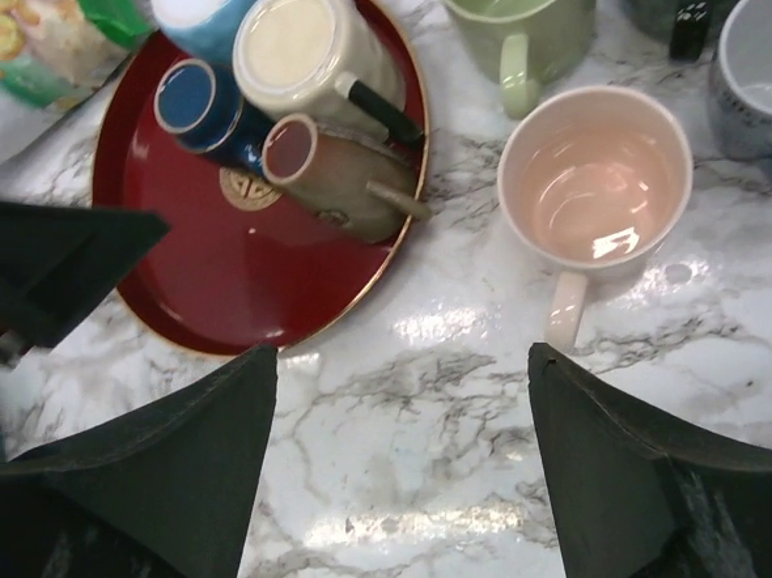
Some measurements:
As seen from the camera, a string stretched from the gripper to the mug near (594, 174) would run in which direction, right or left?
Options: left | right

right

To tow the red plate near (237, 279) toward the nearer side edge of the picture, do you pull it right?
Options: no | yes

no

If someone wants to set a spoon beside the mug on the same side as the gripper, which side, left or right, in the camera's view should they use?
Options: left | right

left

